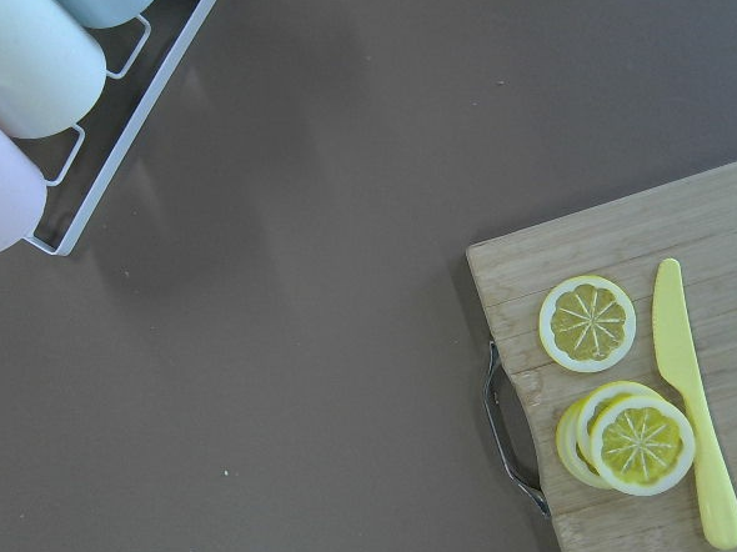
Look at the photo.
the spot at (94, 11) z distance from camera: 31.2 cm
Distance (the spot at (465, 415), the spot at (40, 321)): 30.2 cm
depth to the spot at (404, 196): 38.9 cm
the spot at (372, 125) z distance from camera: 39.3 cm
dist the spot at (346, 229) to the spot at (404, 196): 4.4 cm
